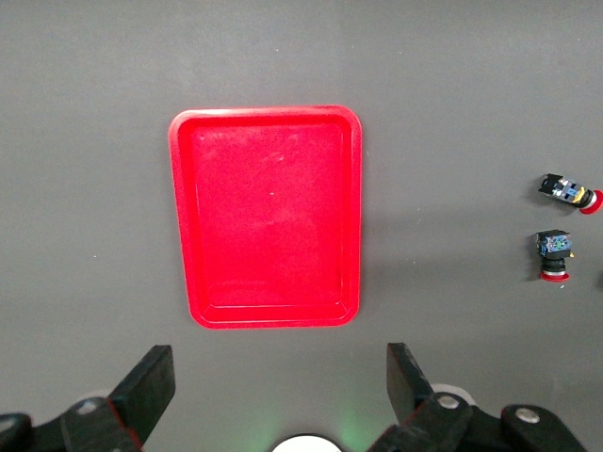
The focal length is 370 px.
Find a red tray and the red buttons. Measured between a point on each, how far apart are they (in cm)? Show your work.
Red tray: at (268, 217), depth ≈ 55.7 cm
Red buttons: at (553, 253), depth ≈ 55.0 cm
Offset in the image plane ≈ 43.7 cm
Depth offset = 55.7 − 55.0 = 0.7 cm
Straight-line distance = √(offset in the image plane² + depth offset²) = √(43.7² + 0.7²) = 43.7 cm
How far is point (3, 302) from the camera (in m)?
0.592
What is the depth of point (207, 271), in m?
0.580
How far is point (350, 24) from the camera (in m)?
0.491
